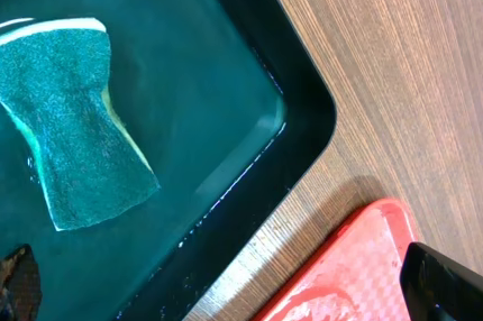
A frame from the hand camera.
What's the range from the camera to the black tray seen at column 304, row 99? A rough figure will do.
0.23 m
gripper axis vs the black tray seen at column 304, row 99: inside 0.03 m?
no
